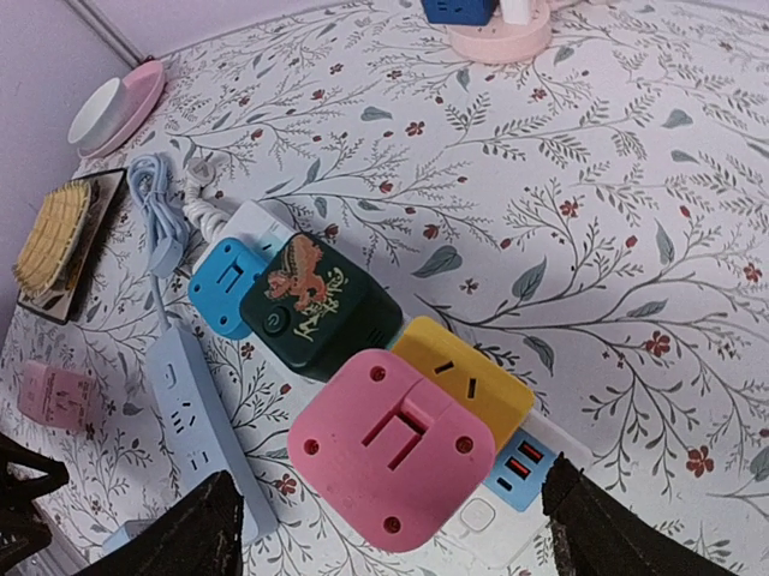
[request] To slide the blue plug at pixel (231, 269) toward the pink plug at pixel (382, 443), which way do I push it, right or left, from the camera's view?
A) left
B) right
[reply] B)
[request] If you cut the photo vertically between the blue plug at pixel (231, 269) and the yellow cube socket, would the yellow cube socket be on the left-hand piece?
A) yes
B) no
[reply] B)
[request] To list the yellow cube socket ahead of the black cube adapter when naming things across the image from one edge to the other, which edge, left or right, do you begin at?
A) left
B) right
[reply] B)
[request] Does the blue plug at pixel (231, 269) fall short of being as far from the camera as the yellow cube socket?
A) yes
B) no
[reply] B)
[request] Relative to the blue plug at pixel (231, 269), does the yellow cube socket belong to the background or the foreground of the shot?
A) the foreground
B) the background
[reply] A)
